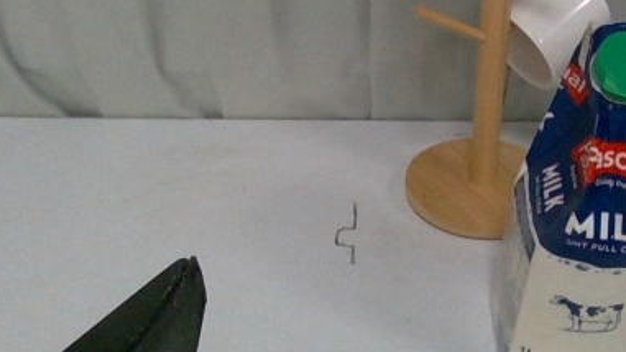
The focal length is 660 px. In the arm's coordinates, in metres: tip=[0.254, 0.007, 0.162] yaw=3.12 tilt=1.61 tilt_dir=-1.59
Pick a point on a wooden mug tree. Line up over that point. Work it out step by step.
Wooden mug tree: at (459, 181)
Where the gripper would land: below the image
Offset right in the image: about 0.045 m
Offset up in the image: about 0.366 m
Image right, in the arm's axes = (cos(yaw), sin(yaw)) = (cos(3.12), sin(3.12)) = (-1.000, 0.022)
Image up, in the arm's axes = (-sin(yaw), cos(yaw)) = (-0.022, -1.000)
Move = offset right * image right + offset up * image up = 0.045 * (-1.000, 0.022) + 0.366 * (-0.022, -1.000) = (-0.053, -0.365) m
Goal = tip + move = (0.254, 0.007) + (-0.053, -0.365) = (0.201, -0.358) m
Length of the move = sqrt((-0.053)^2 + (-0.365)^2) = 0.369 m
Already lined up (within 0.02 m)? 0.369 >= 0.02, so no
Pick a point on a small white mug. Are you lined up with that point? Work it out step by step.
Small white mug: at (554, 10)
Where the gripper would land: below the image
Offset right in the image: about 0.102 m
Offset up in the image: about 0.364 m
Image right, in the arm's axes = (cos(yaw), sin(yaw)) = (cos(3.12), sin(3.12)) = (-1.000, 0.022)
Image up, in the arm's axes = (-sin(yaw), cos(yaw)) = (-0.022, -1.000)
Move = offset right * image right + offset up * image up = 0.102 * (-1.000, 0.022) + 0.364 * (-0.022, -1.000) = (-0.110, -0.362) m
Goal = tip + move = (0.254, 0.007) + (-0.110, -0.362) = (0.144, -0.355) m
Length of the move = sqrt((-0.110)^2 + (-0.362)^2) = 0.378 m
Lined up (within 0.02 m)? 0.378 >= 0.02, so no
